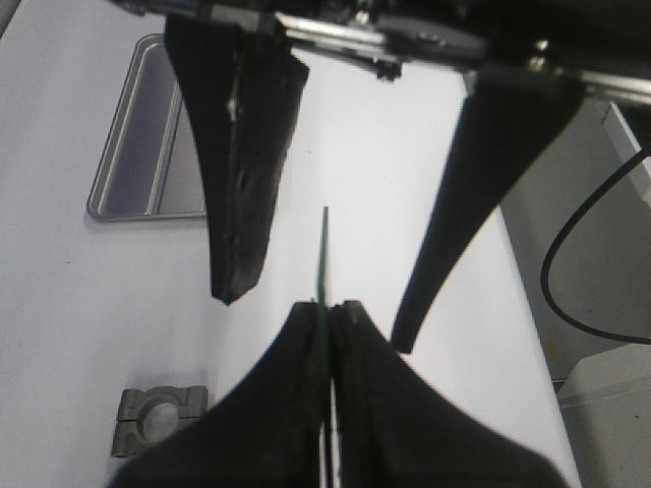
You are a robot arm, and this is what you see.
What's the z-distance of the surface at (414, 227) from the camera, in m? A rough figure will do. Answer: 0.38 metres
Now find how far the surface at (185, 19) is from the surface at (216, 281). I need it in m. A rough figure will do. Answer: 0.07 metres
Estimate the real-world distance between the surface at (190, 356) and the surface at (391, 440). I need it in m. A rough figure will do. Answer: 0.29 metres
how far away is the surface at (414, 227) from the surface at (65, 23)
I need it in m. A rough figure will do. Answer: 0.43 metres
